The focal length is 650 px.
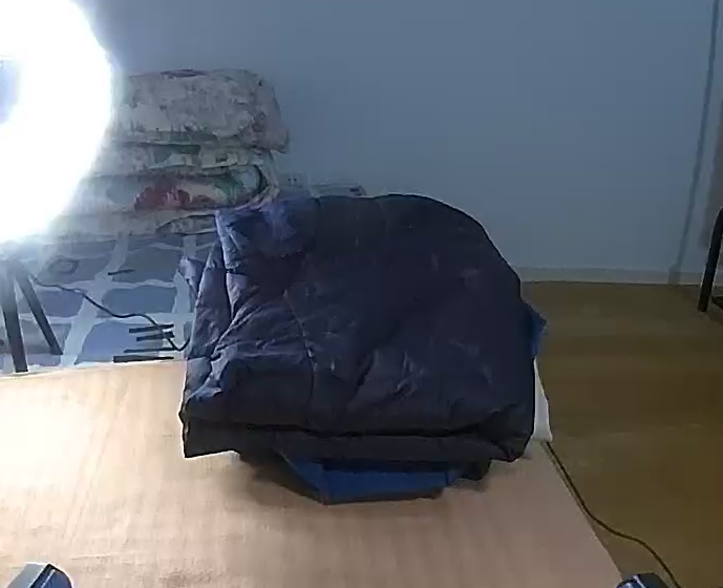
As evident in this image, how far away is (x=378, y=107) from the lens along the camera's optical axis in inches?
70.60

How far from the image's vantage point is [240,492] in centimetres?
54.7

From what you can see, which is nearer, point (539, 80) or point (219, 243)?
point (219, 243)

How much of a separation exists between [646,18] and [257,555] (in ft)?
6.62

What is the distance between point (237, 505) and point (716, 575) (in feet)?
2.82

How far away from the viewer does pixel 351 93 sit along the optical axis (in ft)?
5.78

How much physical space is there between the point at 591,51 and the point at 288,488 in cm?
177.2

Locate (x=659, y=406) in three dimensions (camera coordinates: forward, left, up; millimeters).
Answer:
(1413, -707, -249)

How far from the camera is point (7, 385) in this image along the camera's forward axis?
67.9 cm

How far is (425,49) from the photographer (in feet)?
5.76

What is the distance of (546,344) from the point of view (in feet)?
5.49

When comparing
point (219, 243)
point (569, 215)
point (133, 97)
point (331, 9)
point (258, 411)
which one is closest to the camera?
point (258, 411)

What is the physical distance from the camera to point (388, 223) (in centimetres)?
71.0

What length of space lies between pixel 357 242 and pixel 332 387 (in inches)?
8.50

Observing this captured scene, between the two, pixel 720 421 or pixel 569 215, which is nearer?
pixel 720 421

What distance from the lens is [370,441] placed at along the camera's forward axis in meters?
0.51

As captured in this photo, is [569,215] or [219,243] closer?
[219,243]

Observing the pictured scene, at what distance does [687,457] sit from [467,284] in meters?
0.91

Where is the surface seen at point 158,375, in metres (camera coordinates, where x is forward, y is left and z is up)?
(0.726, 0.234, -0.091)

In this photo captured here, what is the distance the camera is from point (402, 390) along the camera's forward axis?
50.3 cm

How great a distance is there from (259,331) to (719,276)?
6.969 feet

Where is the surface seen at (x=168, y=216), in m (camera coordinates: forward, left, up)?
(1.260, 0.382, 0.160)

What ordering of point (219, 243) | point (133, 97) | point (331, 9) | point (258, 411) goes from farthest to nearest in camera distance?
point (331, 9) → point (133, 97) → point (219, 243) → point (258, 411)
